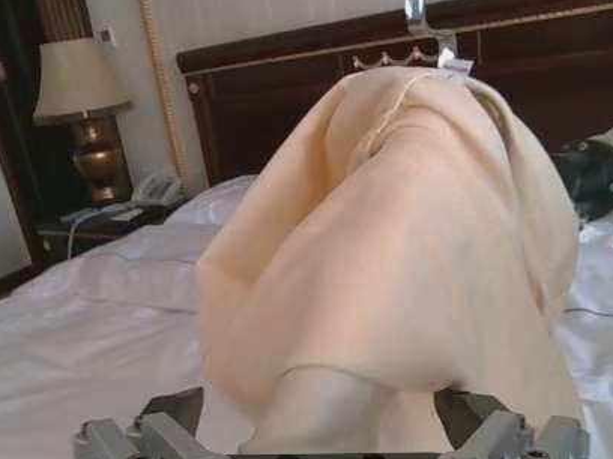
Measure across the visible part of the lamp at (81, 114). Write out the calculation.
Actual span ≈ 56.7 cm
Opposite edges: (77, 168), (87, 38)
Apparent span = sqrt((87 - 77)^2 + (168 - 38)^2) = 130 px
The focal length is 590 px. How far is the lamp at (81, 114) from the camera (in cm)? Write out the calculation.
Distance = focal length * actual span / apparent span = 590 * 56.7 / 130 = 257.3 cm
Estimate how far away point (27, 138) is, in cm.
361.7
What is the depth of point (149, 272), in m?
1.557
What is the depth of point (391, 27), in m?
1.910
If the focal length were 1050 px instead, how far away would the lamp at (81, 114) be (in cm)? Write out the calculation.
Distance = focal length * actual span / apparent span = 1050 * 56.7 / 130 = 458.0 cm
